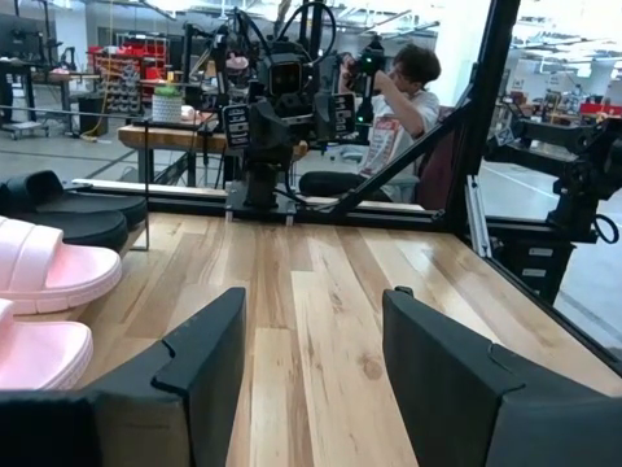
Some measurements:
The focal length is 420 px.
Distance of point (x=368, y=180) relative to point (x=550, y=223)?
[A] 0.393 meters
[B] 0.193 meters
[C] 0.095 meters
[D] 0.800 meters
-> A
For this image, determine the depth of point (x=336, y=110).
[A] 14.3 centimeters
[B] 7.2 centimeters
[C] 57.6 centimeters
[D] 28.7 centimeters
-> C
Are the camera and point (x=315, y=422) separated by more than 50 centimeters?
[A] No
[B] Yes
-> A
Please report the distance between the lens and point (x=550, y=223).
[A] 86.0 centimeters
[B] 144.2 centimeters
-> A
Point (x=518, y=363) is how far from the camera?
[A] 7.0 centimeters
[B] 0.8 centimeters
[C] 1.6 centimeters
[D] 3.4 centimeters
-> A
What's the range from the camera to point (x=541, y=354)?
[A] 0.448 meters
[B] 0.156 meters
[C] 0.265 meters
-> A
